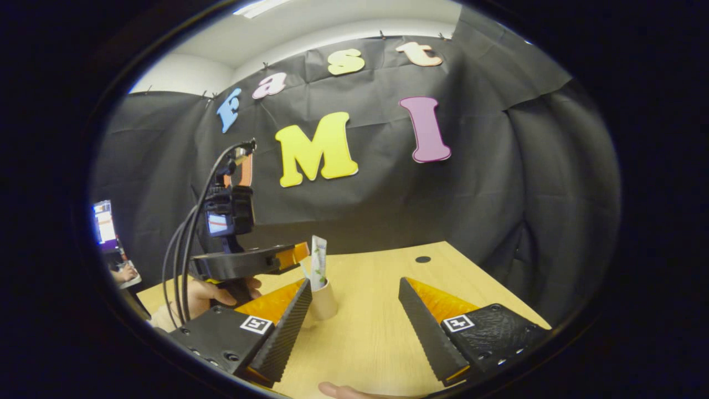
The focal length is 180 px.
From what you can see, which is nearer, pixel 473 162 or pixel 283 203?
pixel 473 162

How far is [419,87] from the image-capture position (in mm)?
555

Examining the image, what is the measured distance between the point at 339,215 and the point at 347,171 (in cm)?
19.4

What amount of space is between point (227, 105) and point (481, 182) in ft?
5.10

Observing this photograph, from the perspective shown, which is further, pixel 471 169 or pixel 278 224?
pixel 278 224

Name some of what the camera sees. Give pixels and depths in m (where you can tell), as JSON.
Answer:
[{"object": "lit screen", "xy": [104, 221]}, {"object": "tube", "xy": [318, 269], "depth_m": 0.323}, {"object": "cup", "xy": [323, 302], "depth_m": 0.295}]

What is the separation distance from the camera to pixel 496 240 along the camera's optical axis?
564mm

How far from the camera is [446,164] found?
23.05 inches

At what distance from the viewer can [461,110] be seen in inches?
20.68

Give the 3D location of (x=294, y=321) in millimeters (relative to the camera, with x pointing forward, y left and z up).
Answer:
(86, 41, -87)

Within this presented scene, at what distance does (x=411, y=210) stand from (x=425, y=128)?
0.36m

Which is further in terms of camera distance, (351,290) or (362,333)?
(351,290)

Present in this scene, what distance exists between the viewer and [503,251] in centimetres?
55.5

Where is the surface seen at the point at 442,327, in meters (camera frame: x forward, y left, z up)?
(0.062, -0.045, -0.073)

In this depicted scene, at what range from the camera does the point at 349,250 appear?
721 mm

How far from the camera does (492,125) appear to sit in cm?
49.8

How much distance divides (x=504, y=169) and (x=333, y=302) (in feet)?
2.58

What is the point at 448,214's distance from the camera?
628mm
